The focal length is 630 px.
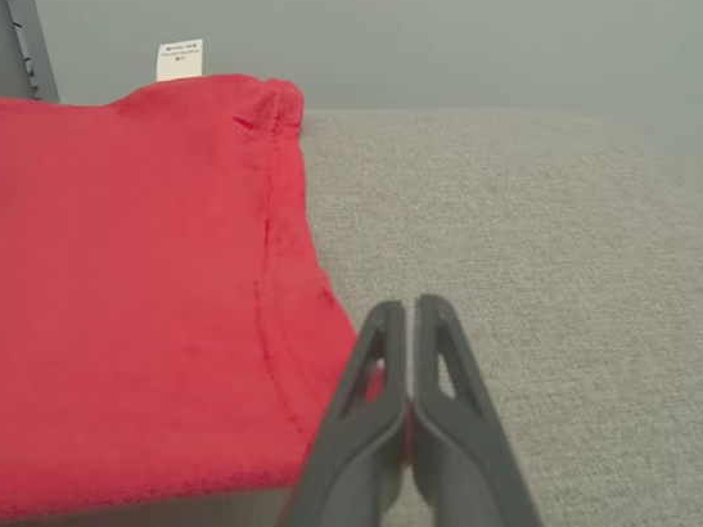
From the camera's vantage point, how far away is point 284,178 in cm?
26.9

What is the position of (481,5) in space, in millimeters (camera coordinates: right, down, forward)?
(132, -264, 637)

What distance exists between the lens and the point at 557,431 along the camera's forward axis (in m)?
0.180

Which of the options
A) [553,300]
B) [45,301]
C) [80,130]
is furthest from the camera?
[80,130]

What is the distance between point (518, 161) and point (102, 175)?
0.661ft

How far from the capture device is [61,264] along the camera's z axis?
20.8 cm

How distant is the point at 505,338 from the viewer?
0.690ft

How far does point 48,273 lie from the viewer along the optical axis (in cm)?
20.3

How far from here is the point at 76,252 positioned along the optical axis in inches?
8.39

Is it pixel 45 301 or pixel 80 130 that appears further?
pixel 80 130

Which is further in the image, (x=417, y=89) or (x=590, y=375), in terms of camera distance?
(x=417, y=89)

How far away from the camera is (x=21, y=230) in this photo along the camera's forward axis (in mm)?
223

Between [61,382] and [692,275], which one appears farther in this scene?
[692,275]

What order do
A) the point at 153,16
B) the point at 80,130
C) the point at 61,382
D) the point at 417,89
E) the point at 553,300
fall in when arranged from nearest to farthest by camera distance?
1. the point at 61,382
2. the point at 553,300
3. the point at 80,130
4. the point at 153,16
5. the point at 417,89

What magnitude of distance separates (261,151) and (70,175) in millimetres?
78

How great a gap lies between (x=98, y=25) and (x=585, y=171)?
50.7cm

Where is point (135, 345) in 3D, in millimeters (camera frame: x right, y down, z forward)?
(-58, 22, 175)

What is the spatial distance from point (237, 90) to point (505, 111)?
17.6cm

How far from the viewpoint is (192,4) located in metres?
0.620

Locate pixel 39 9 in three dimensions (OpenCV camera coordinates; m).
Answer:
(-0.294, -0.240, 0.613)

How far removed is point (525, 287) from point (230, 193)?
0.391 feet

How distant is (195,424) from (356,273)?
99 mm

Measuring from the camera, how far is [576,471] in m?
0.171
